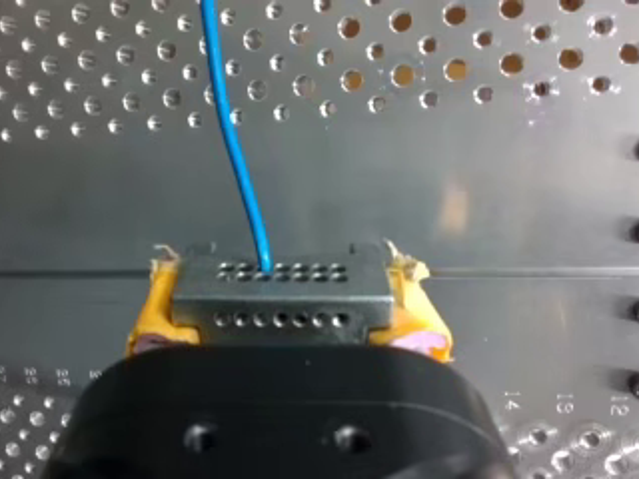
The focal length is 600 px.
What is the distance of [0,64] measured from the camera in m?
0.284

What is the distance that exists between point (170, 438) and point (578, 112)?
20.6 centimetres

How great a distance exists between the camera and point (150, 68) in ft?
0.874

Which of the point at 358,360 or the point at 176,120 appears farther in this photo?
the point at 176,120

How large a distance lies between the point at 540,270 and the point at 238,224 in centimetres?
12.7

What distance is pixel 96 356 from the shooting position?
299 mm

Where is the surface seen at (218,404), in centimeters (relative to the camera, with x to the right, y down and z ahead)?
(-1.3, 2.2, 7.7)

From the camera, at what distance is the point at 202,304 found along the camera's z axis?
4.53 inches

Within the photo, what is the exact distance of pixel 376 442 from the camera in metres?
0.073

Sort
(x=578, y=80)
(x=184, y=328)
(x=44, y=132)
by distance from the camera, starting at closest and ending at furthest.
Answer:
(x=184, y=328) → (x=578, y=80) → (x=44, y=132)

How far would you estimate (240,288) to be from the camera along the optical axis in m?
0.118

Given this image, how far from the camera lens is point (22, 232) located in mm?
298

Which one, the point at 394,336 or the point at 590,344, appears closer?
the point at 394,336

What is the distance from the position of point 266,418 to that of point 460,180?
185 mm

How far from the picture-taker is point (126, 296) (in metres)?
0.289

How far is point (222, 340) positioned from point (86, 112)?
0.655ft

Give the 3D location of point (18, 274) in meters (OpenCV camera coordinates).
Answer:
(-0.156, 0.018, 0.304)

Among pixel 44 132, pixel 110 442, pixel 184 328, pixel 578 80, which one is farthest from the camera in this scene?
pixel 44 132

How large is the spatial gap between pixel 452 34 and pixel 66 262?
20.7 cm

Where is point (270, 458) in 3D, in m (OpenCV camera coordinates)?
(-0.006, 0.026, 0.070)

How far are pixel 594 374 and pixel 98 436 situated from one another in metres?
0.219

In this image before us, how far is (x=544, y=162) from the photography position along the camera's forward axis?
23.5cm

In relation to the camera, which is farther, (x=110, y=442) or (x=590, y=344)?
(x=590, y=344)
